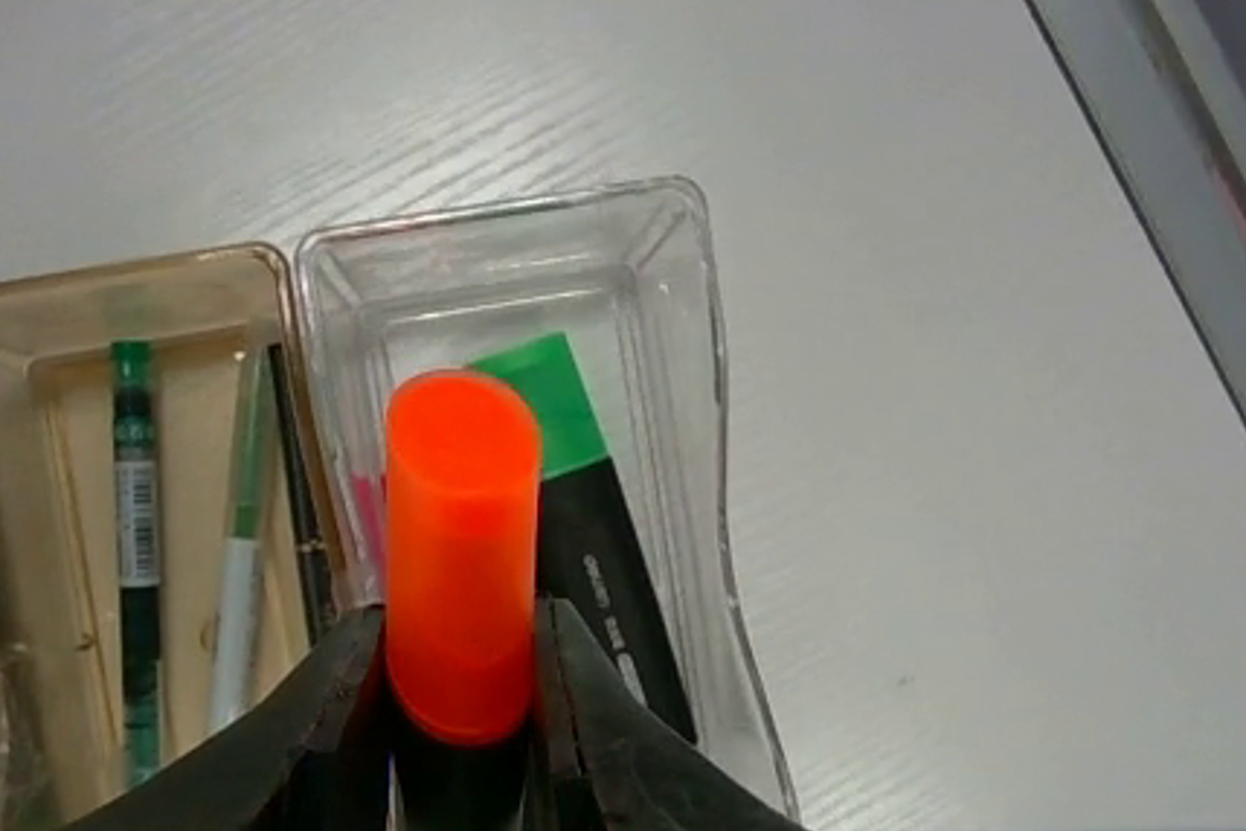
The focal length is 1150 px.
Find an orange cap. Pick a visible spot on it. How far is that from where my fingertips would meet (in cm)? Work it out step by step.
Where the fingertips would meet: pixel (461, 628), depth ≈ 14.9 cm
Orange cap: pixel (460, 428), depth ≈ 11.7 cm
Ahead = object depth - fingertip depth = 11.7 - 14.9 = -3.2 cm
Right of the fingertips ≈ 0.1 cm
Down from the fingertips ≈ -2.4 cm
Total distance = sqrt(ahead^2 + right^2 + down^2) = sqrt((-3.2)^2 + 0.1^2 + (-2.4)^2) = 4.0 cm
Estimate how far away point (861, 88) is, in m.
0.294
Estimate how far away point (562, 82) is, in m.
0.289
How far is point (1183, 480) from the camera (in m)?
0.298
